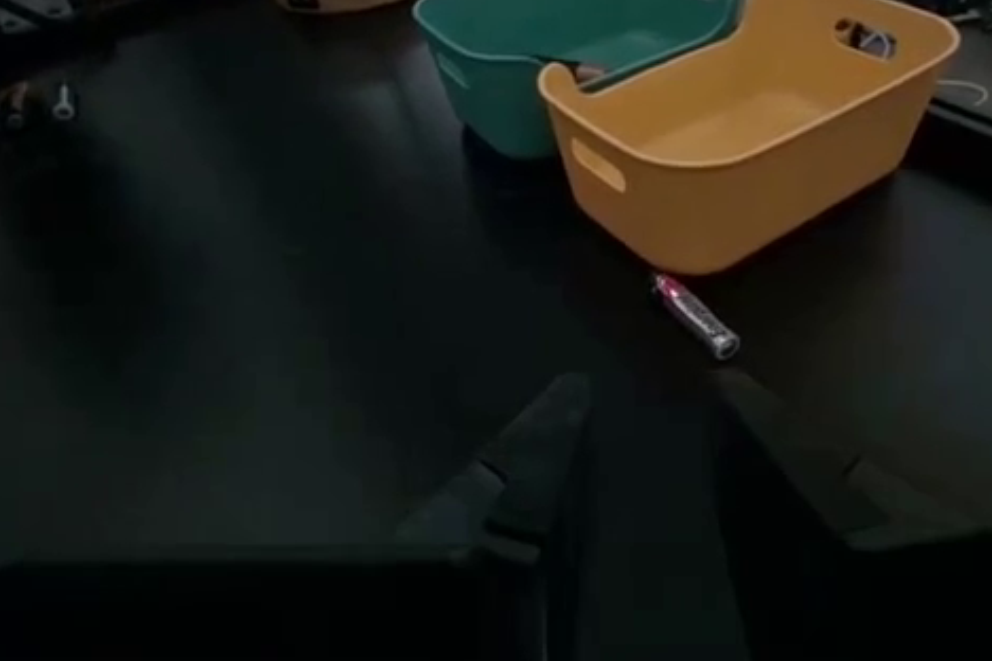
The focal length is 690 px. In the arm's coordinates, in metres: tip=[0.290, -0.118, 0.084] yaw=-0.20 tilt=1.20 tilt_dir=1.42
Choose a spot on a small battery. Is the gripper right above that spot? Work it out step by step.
Small battery: at (696, 318)
Spot straight below the gripper: (657, 636)
Offset right in the picture ≈ 0.022 m
Offset up in the picture ≈ 0.101 m
Picture right, in the arm's axes = (cos(yaw), sin(yaw)) = (cos(-0.20), sin(-0.20)) = (0.980, -0.199)
Picture up, in the arm's axes = (-sin(yaw), cos(yaw)) = (0.199, 0.980)
Move = offset right × picture right + offset up × picture up = 0.022 × (0.980, -0.199) + 0.101 × (0.199, 0.980) = (0.042, 0.095) m
Target = tip + move = (0.290, -0.118) + (0.042, 0.095) = (0.332, -0.023) m
Length of the move = √(0.042² + 0.095²) = 0.104 m
Lined up (within 0.02 m)? 0.104 ≥ 0.02, so no
